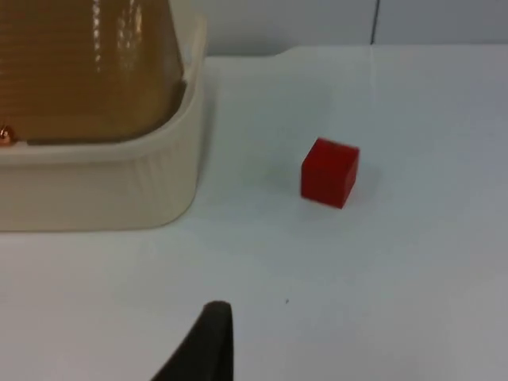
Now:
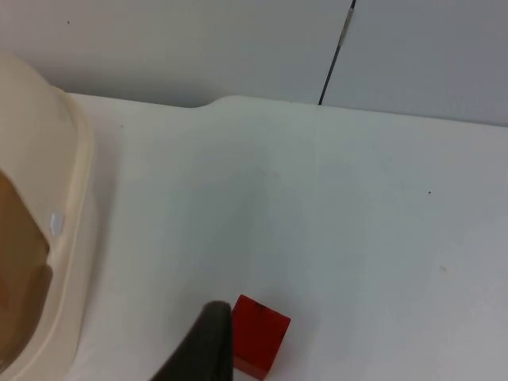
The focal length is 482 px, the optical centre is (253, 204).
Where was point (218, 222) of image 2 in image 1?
[295, 119]
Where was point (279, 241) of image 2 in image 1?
[346, 128]
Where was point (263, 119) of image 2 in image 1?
[326, 58]
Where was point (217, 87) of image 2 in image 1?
[287, 40]
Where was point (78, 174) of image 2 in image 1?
[198, 40]
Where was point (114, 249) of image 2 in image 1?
[217, 138]
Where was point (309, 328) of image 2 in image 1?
[375, 177]
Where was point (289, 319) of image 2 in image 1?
[358, 150]
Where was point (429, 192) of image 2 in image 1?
[471, 92]
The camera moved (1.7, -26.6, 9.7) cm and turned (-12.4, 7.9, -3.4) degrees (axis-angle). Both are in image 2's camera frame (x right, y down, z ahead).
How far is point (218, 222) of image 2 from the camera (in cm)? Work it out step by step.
Same point in image 1: (295, 119)
Lens distortion: small
With the camera's turn undone = (295, 119) rotated by (12.4, -7.9, 3.4) degrees = (237, 7)
Shift in y = 7 - 222 = -215 px
Pixels from centre = 7 - 204 = -197 px
Depth = (focal length * move down - pixels from centre * move ahead) / shift = (482 * (-26.6) - (-197) * 9.7) / (-215) = (-12821.2 - (-1910.9)) / (-215) = -10910.3 / (-215) = 50.7 cm
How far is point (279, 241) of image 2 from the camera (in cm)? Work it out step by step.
Same point in image 1: (346, 128)
Lens distortion: small
With the camera's turn undone = (346, 128) rotated by (12.4, -7.9, 3.4) degrees = (289, 22)
Shift in y = 22 - 241 = -219 px
Pixels from centre = 22 - 204 = -182 px
Depth = (focal length * move down - pixels from centre * move ahead) / shift = (482 * (-26.6) - (-182) * 9.7) / (-219) = (-12821.2 - (-1765.4)) / (-219) = -11055.8 / (-219) = 50.5 cm
